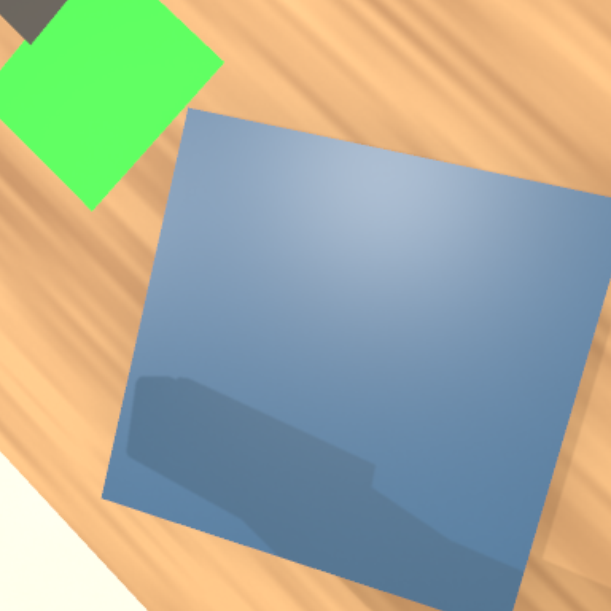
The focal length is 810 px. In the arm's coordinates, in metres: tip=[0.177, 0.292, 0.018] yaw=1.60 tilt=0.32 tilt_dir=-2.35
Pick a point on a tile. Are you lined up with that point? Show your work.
Tile: pixel (361, 358)
Spot straight below the gripper: (338, 408)
Gap right in the image ≈ 0.004 m
Gap up in the image ≈ 0.008 m
Image right, in the arm's axes = (cos(yaw), sin(yaw)) = (cos(1.60), sin(1.60)) = (-0.029, 1.000)
Image up, in the arm's axes = (-sin(yaw), cos(yaw)) = (-1.000, -0.029)
Move = gap right × image right + gap up × image up = 0.004 × (-0.029, 1.000) + 0.008 × (-1.000, -0.029) = (-0.008, 0.004) m
Target = tip + move = (0.177, 0.292) + (-0.008, 0.004) = (0.169, 0.296) m
Distance to move = √((-0.008)² + 0.004²) = 0.009 m
Lined up (within 0.02 m)? 0.009 < 0.02, so yes
